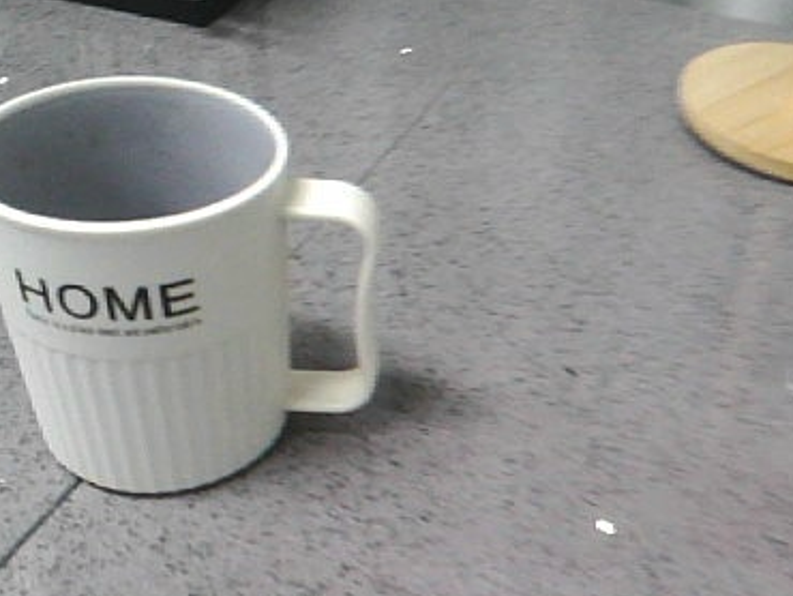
Query: Let's figure out how wide the cup near (133, 198) is.
A) 56 mm B) 103 mm C) 17 mm D) 31 mm
Result: B)
